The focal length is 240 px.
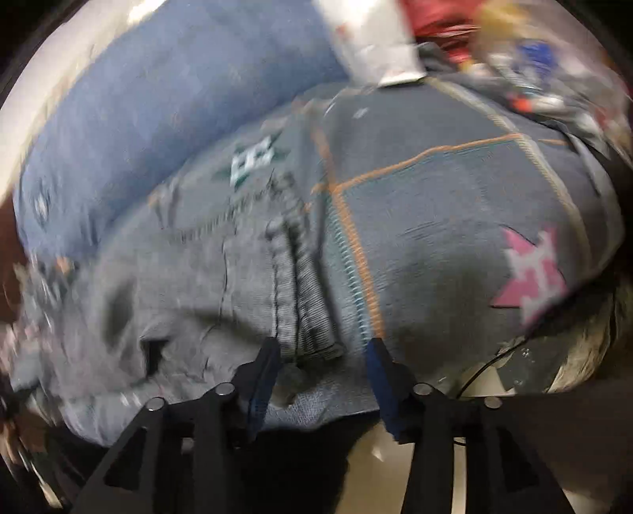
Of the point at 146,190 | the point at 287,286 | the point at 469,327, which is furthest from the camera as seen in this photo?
the point at 146,190

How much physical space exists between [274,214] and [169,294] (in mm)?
122

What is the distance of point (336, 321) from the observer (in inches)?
5.63

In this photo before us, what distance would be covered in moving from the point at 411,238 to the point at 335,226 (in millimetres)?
55

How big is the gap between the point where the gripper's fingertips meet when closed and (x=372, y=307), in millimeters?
37

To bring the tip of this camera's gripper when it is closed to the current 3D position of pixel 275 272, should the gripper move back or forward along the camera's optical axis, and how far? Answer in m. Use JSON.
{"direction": "forward", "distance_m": 0.034}

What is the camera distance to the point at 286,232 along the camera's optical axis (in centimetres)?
17.4

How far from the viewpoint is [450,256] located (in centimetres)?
13.9

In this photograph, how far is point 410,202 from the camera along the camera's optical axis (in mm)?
167

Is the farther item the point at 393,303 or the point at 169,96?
the point at 169,96

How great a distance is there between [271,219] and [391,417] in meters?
0.160

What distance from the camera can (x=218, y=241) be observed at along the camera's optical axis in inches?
7.86

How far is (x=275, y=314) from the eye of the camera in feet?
0.489

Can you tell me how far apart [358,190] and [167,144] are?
1.806 ft

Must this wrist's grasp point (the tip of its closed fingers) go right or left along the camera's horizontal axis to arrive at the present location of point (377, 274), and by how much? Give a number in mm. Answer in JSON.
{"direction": "right", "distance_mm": 35}

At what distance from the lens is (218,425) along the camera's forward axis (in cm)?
5.7

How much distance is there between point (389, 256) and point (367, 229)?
27mm

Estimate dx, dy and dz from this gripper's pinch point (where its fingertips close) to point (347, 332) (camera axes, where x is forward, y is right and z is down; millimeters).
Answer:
(10, 15, -5)

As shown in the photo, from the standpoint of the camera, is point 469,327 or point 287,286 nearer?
point 469,327

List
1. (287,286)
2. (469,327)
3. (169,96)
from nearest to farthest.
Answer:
1. (469,327)
2. (287,286)
3. (169,96)

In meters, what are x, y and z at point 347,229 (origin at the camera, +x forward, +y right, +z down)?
(0.171, 0.020, -0.034)

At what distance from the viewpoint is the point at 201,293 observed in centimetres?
18.3

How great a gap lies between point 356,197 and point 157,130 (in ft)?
1.854

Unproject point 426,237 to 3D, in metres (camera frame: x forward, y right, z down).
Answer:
(0.149, 0.070, -0.027)

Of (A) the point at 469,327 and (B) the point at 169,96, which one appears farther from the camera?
(B) the point at 169,96

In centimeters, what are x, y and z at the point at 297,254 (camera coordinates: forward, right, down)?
(16.9, -1.6, -1.6)

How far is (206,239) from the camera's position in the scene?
0.208 meters
